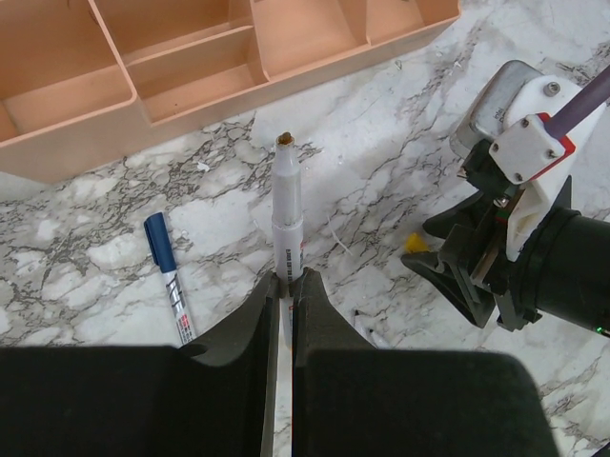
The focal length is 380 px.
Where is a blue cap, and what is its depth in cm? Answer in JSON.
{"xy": [155, 228], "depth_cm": 25.7}
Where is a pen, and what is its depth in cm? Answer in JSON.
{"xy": [287, 219], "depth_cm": 11.0}
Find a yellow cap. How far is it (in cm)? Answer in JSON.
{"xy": [412, 243], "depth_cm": 30.9}
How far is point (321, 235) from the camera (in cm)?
29.6
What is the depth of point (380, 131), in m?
0.309
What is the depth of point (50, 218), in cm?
25.0
